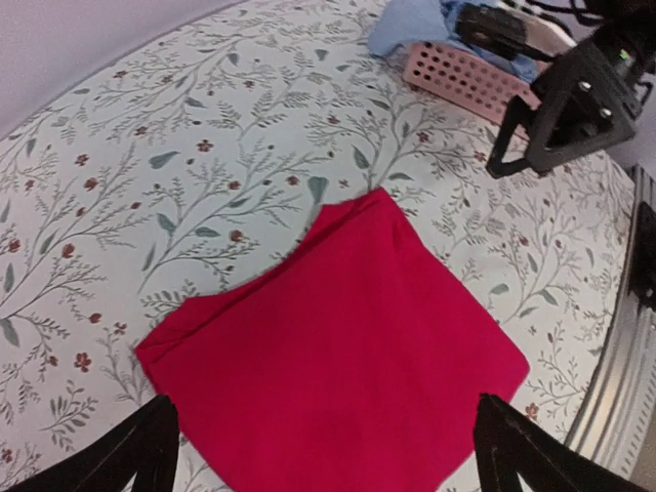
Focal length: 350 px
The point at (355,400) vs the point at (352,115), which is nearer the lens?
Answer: the point at (355,400)
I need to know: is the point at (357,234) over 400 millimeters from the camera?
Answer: nope
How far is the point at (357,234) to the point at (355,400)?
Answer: 133 millimeters
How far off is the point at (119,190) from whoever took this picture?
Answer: 298 millimeters
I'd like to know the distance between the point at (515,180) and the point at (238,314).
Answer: 347 millimeters
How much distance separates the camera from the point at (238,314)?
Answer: 255 millimeters
